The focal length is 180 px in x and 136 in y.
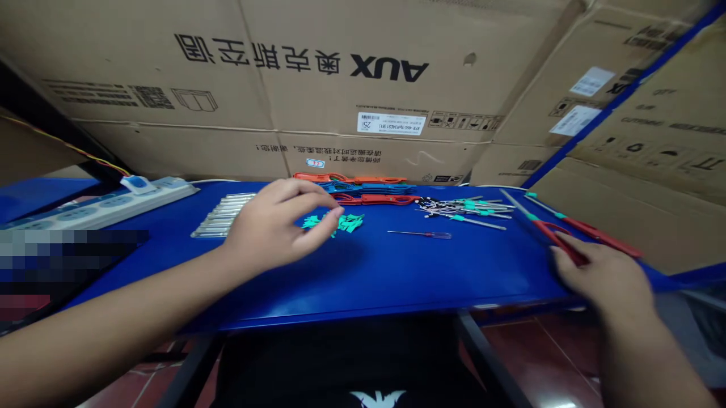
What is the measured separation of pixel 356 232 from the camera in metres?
0.36

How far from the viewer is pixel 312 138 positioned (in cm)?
40.2

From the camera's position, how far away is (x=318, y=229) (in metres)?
0.19

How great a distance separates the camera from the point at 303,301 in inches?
9.74

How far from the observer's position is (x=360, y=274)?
282 mm

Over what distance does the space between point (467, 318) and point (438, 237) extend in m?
0.23

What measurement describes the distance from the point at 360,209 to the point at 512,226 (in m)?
0.35

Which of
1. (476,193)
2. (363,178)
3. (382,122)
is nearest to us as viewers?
(382,122)

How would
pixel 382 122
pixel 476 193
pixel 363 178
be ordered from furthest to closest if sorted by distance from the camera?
pixel 476 193, pixel 363 178, pixel 382 122

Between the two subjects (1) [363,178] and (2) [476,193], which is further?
(2) [476,193]

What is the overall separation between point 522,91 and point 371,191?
0.41 meters

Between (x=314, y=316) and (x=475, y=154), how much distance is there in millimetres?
576

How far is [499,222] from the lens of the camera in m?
0.42

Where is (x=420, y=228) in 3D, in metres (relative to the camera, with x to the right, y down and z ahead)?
(0.108, 0.069, 0.380)

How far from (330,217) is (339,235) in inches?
6.44

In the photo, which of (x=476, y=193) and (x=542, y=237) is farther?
(x=476, y=193)

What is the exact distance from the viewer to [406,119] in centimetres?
38.4

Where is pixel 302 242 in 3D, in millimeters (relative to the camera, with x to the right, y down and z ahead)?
(-64, 49, 175)

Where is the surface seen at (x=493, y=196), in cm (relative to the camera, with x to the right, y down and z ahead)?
(40.6, -3.1, 59.5)

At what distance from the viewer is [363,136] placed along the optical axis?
0.41m

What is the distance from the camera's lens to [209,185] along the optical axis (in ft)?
1.48

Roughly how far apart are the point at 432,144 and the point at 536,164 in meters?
0.38

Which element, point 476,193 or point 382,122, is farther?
point 476,193
